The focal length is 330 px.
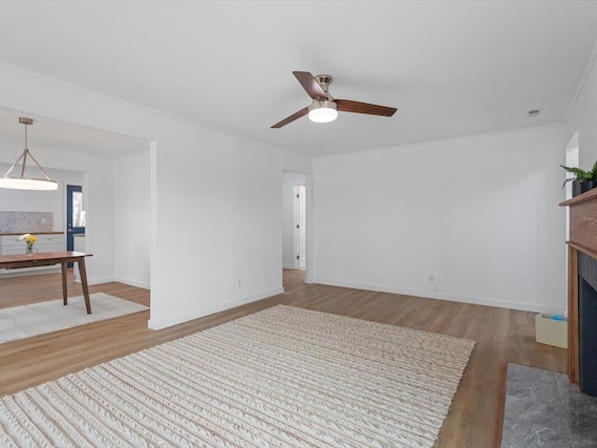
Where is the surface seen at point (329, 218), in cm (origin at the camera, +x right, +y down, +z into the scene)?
(59, -10, 623)

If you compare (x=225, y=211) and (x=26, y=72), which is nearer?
(x=26, y=72)

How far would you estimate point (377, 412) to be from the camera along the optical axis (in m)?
2.08

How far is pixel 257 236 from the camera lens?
202 inches

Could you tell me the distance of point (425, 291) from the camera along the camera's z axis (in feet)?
17.1

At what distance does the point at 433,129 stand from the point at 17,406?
503cm

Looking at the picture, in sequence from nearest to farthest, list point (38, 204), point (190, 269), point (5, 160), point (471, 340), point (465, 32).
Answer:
point (465, 32)
point (471, 340)
point (190, 269)
point (5, 160)
point (38, 204)

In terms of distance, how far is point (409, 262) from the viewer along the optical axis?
17.6ft

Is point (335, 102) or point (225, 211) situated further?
point (225, 211)

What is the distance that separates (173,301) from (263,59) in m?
2.85

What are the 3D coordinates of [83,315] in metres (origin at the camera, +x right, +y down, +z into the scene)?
(-2.76, 1.17, 4.13)

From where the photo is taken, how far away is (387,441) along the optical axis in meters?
1.82

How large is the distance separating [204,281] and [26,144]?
12.4 feet

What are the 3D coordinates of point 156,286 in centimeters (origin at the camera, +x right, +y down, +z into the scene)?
(-162, 72, 369)

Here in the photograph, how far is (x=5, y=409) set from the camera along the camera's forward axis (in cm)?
204

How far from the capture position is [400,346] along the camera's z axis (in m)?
3.16

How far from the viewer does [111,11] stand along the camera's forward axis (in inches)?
74.8

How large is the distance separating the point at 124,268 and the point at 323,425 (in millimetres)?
5624

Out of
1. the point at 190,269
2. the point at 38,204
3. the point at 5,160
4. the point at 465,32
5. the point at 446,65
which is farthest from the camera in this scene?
the point at 38,204

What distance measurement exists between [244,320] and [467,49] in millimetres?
3459

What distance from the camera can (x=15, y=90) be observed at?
259 cm

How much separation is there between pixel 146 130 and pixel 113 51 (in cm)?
127

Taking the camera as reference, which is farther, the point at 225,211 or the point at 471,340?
the point at 225,211
